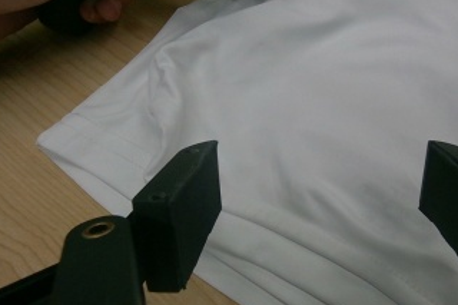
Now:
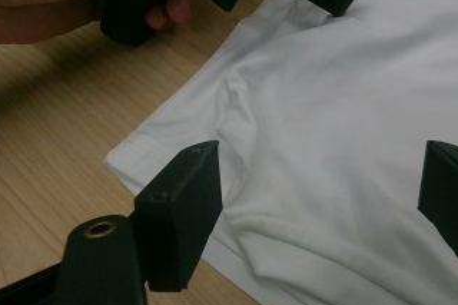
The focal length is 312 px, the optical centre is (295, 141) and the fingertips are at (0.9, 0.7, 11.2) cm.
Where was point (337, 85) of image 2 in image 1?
[264, 63]
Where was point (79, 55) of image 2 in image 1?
[19, 46]
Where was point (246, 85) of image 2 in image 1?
[176, 64]
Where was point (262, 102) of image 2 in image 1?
[194, 82]
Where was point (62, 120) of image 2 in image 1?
out of view
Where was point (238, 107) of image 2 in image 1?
[165, 84]
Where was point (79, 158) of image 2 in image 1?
[12, 142]
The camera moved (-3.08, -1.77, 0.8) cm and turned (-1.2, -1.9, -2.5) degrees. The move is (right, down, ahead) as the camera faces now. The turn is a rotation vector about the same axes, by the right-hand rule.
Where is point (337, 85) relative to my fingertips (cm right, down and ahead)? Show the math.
Same point in image 1: (264, 63)
Lens distortion: small
With the camera's turn undone = (264, 63) rotated by (1.2, 1.9, 2.5) degrees = (278, 55)
Shift in x = 278 - 337 = -59 px
Pixels from centre = 278 - 295 = -17 px
Depth = (focal length × move right - pixels from centre × move ahead) / shift = (312 × (-3.08) - (-17) × 0.8) / (-59) = (-960.96 - (-13.6)) / (-59) = -947.36 / (-59) = 16.1 cm
Right of the camera = (x - centre x) × depth / focal length = (337 - 295) × 16.1 / 312 = 2.2 cm
Down from the camera = (y - centre y) × depth / focal length = (85 - 141) × 16.1 / 312 = -2.9 cm
From the fingertips = (right, down, depth) - fingertips = (2.2, -2.9, 16.1) - (0.9, 0.7, 11.2) = (1.3, -3.6, 4.9) cm
Between the fingers? no
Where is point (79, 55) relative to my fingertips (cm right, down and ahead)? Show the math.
Same point in image 1: (19, 46)
Lens distortion: small
With the camera's turn undone = (19, 46) rotated by (1.2, 1.9, 2.5) degrees = (40, 30)
Shift in x = 40 - 79 = -39 px
Pixels from centre = 40 - 295 = -255 px
Depth = (focal length × move right - pixels from centre × move ahead) / shift = (312 × (-3.08) - (-255) × 0.8) / (-39) = (-960.96 - (-204)) / (-39) = -756.96 / (-39) = 19.4 cm
Right of the camera ≈ -13.6 cm
Down from the camera ≈ -5.4 cm
From the fingertips = (right, down, depth) - fingertips = (-13.6, -5.4, 19.4) - (0.9, 0.7, 11.2) = (-14.5, -6.1, 8.2) cm
Between the fingers? no
